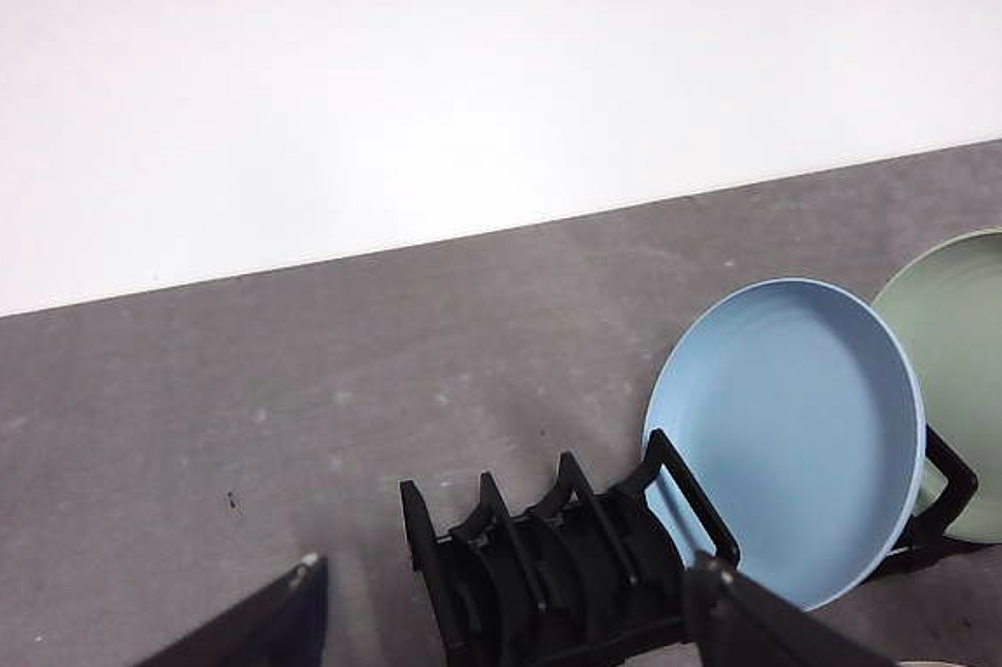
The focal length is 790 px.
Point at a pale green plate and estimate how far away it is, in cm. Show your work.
Pixel: (985, 367)
Endpoints: (963, 236), (963, 538)
Size in pixels = 538 - 236 = 302 px
True size ≈ 20.1 cm
Distance = focal length · true size / size in pixels = 790 · 20.1 / 302 = 52.6 cm
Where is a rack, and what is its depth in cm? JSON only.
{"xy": [531, 585], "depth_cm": 44.1}
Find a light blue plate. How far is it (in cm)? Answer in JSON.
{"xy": [793, 439], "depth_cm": 49.1}
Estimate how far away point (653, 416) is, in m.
0.552
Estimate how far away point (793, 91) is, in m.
0.854
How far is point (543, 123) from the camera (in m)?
0.782
